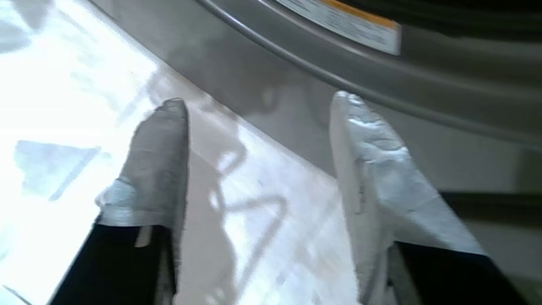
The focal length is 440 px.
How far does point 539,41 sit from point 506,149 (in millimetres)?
88

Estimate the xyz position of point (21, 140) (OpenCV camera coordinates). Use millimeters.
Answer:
(-351, -17, 589)

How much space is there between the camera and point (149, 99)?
2.098ft

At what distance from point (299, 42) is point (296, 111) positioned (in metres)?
0.141

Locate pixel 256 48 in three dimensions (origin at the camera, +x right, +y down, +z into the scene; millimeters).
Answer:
(-15, -101, 422)

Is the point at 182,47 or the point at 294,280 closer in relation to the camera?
the point at 182,47

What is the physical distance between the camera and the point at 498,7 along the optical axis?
0.312 m

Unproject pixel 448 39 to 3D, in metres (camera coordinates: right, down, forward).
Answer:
(0.127, -0.082, 0.330)

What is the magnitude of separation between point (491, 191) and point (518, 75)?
155 mm

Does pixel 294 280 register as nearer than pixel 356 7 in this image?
No

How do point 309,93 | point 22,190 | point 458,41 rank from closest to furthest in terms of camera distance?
point 458,41 → point 309,93 → point 22,190

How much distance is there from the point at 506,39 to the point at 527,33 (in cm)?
1.2

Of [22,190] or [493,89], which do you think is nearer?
[493,89]

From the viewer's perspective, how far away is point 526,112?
1.054 ft

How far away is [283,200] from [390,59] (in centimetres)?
36.2

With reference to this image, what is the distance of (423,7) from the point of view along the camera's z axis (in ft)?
1.082

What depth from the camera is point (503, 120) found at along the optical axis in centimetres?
33.1

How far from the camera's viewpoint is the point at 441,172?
0.447 m

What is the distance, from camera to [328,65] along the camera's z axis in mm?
383

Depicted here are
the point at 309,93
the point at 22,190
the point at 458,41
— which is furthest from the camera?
the point at 22,190

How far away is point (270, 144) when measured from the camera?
0.684 m

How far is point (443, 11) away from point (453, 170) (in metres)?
0.165

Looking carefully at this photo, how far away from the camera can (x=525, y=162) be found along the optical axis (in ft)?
1.188
